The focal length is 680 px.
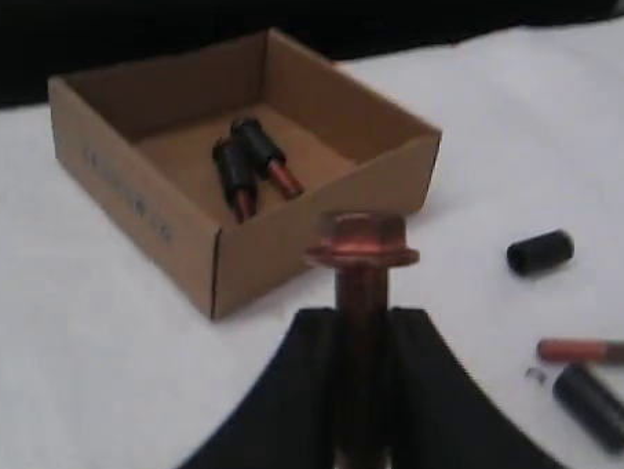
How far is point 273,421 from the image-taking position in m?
0.083

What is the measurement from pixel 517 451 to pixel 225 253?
22.0cm

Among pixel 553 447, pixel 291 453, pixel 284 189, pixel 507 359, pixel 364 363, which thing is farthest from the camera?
pixel 284 189

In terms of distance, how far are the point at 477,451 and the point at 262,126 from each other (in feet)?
1.236

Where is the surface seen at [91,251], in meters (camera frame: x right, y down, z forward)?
(-0.104, 0.008, 0.334)

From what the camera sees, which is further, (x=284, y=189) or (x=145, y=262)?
(x=284, y=189)

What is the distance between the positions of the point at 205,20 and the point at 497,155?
0.781ft

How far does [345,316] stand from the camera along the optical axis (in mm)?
111

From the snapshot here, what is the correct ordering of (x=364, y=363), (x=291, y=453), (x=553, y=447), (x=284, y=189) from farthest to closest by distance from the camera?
(x=284, y=189)
(x=553, y=447)
(x=364, y=363)
(x=291, y=453)

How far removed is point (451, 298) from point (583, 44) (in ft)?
1.316

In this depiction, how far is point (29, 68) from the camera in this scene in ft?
1.511

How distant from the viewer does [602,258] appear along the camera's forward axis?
37.3 cm

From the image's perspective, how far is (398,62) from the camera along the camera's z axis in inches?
21.29

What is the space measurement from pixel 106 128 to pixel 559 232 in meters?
0.239

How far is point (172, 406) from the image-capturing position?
0.273 m

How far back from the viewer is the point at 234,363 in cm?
29.2

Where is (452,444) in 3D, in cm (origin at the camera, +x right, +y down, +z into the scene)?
(1.6, 2.3, 7.7)

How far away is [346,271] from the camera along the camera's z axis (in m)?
0.113

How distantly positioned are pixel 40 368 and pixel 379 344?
0.208 meters

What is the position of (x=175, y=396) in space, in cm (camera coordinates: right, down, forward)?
(-5.2, 6.2, 27.6)

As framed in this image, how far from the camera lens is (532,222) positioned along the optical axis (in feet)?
1.288

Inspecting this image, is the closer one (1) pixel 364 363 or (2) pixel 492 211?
(1) pixel 364 363

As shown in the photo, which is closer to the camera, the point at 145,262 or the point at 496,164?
the point at 145,262
